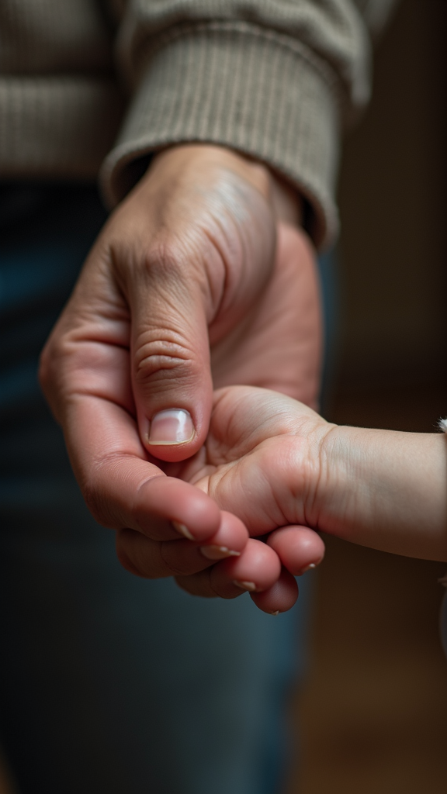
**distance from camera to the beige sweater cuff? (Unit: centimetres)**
42.7 cm

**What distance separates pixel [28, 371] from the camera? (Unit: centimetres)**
47.8 cm

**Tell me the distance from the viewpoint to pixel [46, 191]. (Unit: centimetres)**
47.0 cm

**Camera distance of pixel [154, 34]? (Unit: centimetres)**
43.1 cm

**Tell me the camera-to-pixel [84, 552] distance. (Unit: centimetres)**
48.7 cm

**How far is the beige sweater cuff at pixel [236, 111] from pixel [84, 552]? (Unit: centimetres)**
20.4 cm

